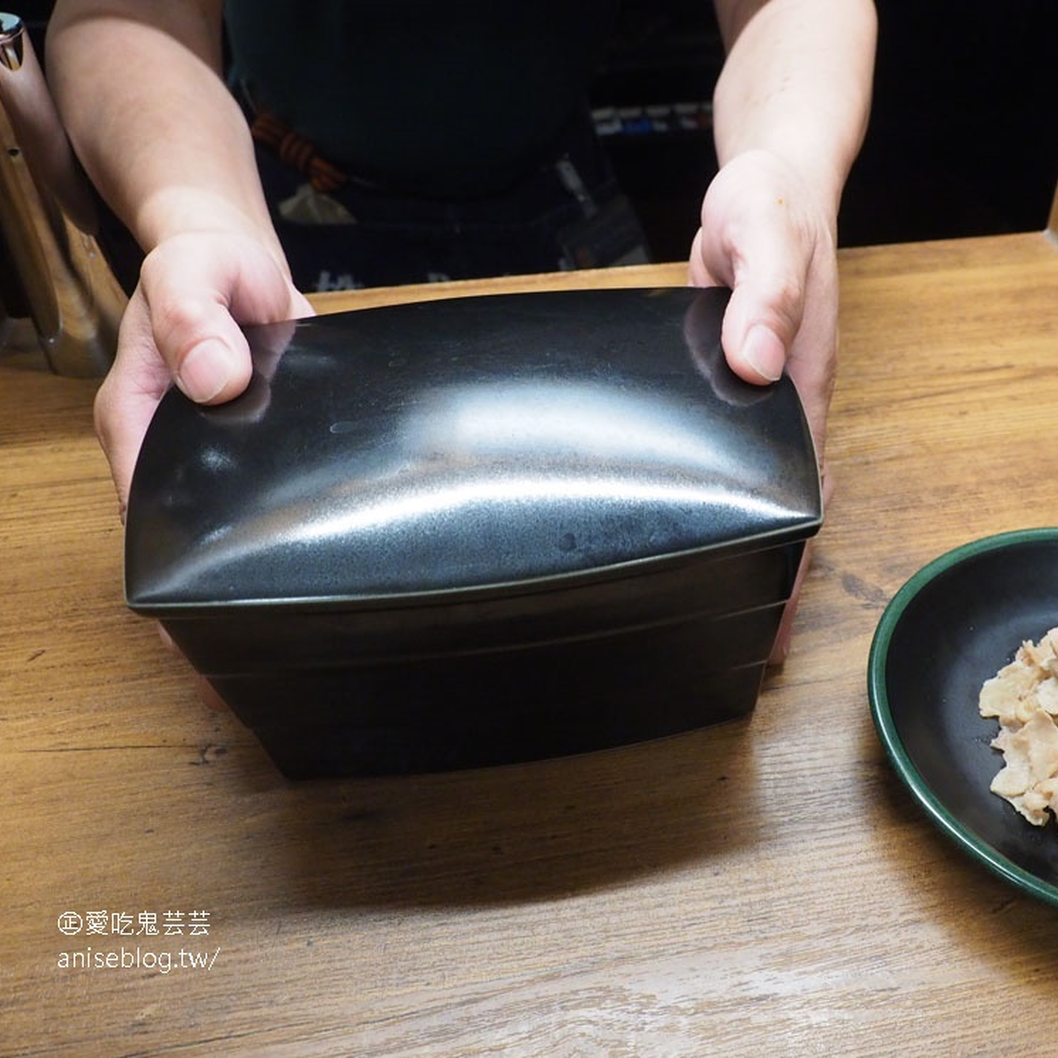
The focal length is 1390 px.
<question>What's the camera depth reading for the surface at (570,460)?</question>
<answer>39.4 cm</answer>
<question>Calculate the distance from the surface at (570,460) to the black lacquered box near (480,532).</question>
<answer>3.4 cm</answer>
<question>How far away does the black lacquered box near (480,532) sit from the point where this was shot?</question>
<answer>37.9 cm</answer>
<question>From the camera, how far is the surface at (421,342)?</question>
<answer>43.2 cm</answer>
<question>Which object lies further away from the lens, the surface at (908,474) or the surface at (437,872)?</question>
<answer>the surface at (908,474)</answer>
<question>Taking depth into account, what's the distance between the surface at (908,474) and the surface at (437,872)?</question>
<answer>25.4 cm</answer>
